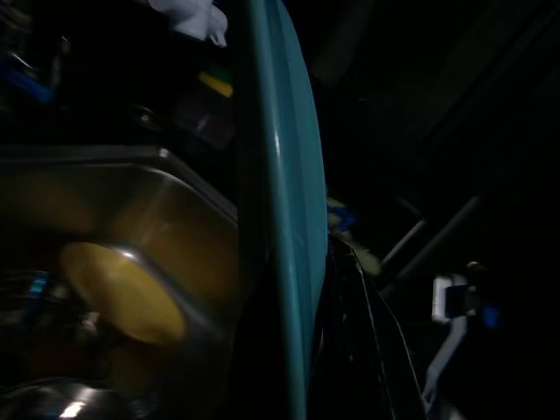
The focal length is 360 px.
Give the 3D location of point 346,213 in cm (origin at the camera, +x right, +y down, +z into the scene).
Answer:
(14.1, 1.5, 76.5)

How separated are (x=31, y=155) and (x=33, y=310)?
19.1 cm

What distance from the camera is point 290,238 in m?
0.065

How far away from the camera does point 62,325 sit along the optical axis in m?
0.451

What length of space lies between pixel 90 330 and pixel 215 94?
469 millimetres

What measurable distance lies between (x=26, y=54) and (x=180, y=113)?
35.2 cm

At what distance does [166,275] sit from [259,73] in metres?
0.609

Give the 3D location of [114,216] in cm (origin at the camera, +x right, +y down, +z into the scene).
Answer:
(-27.0, 1.7, 56.2)

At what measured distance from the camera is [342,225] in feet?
2.459

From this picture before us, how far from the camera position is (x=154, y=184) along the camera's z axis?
570 millimetres

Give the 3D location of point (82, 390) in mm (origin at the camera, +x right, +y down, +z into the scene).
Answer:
(-200, 186, 348)

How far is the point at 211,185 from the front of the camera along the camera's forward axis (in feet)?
2.035

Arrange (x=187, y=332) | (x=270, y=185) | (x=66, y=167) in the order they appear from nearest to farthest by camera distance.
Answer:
(x=270, y=185)
(x=66, y=167)
(x=187, y=332)

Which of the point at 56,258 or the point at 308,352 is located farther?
the point at 56,258

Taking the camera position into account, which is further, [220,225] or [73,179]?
[220,225]

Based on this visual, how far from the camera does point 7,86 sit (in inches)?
14.31

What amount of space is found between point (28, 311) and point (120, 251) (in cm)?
18.3

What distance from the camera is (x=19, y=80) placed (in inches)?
13.96

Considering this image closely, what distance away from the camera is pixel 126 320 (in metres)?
0.510

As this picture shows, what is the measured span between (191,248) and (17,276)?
0.802 ft

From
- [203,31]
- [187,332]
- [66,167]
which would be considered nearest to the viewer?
[203,31]

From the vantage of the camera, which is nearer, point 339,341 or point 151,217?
point 339,341

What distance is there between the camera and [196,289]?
0.620 meters
